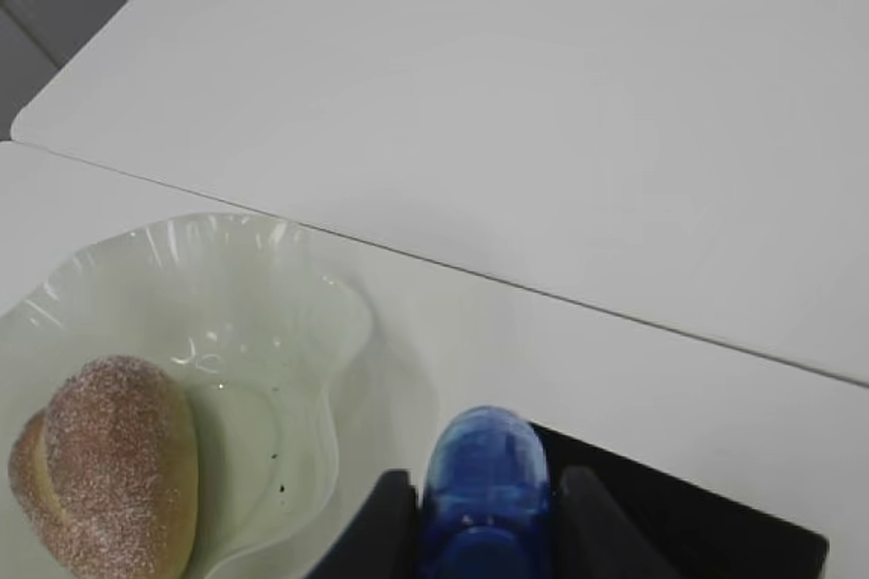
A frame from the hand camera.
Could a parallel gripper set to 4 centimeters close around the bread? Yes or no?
no
